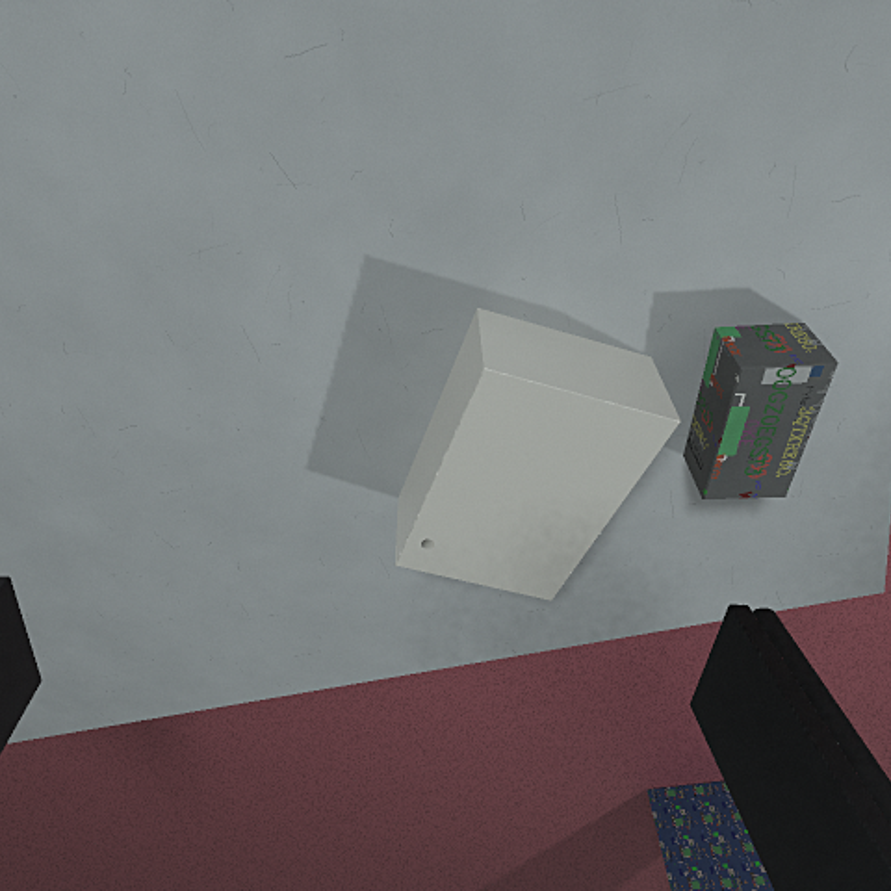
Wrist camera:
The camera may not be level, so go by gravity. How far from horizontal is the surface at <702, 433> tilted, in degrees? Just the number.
90
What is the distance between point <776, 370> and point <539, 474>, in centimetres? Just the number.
11.5
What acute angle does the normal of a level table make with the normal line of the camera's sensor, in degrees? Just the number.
40
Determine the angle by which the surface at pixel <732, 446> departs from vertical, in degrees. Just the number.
90
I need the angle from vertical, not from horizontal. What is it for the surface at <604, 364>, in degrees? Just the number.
0
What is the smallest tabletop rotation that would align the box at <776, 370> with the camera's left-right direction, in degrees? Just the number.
88
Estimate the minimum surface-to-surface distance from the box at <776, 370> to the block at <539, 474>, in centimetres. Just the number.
2.8
